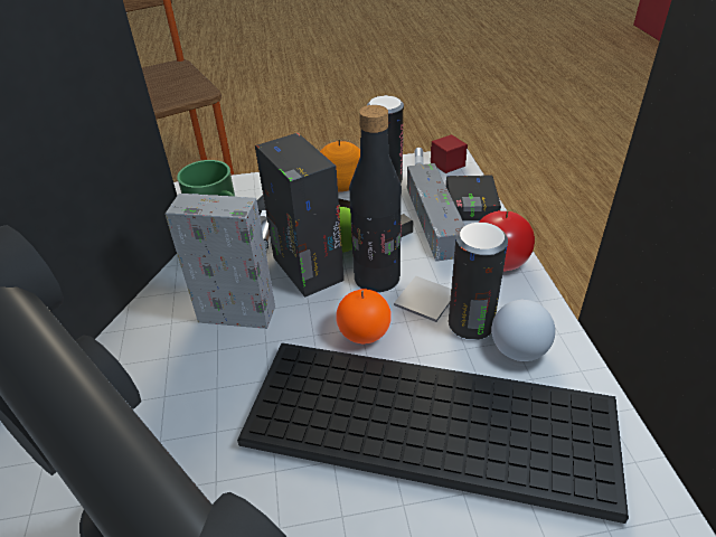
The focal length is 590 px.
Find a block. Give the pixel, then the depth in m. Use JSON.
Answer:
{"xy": [449, 153], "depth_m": 0.929}

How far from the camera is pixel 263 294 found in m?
0.676

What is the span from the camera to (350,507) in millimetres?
530

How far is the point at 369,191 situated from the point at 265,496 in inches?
12.93

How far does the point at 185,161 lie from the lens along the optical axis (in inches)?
103.71

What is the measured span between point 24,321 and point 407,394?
0.369m

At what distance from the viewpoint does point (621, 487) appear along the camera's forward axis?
0.521m

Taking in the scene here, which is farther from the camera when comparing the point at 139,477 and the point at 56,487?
the point at 56,487

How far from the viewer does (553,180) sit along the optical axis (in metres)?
2.408

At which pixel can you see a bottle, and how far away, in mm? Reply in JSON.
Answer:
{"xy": [375, 206], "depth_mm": 659}

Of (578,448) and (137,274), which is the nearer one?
(578,448)

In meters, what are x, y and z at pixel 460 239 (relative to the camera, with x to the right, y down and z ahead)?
(0.105, -0.029, 0.605)

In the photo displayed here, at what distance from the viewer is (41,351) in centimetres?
33.6

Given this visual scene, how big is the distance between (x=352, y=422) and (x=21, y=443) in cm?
28.8

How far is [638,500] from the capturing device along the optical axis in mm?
525

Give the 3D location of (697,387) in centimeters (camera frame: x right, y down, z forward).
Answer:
(57.0, 20.0, 99.0)

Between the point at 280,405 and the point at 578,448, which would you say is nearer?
the point at 578,448

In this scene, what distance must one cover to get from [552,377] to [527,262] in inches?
7.57

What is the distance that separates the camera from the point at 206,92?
2082 millimetres

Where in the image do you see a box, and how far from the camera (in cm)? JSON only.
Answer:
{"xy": [302, 212], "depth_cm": 66.2}
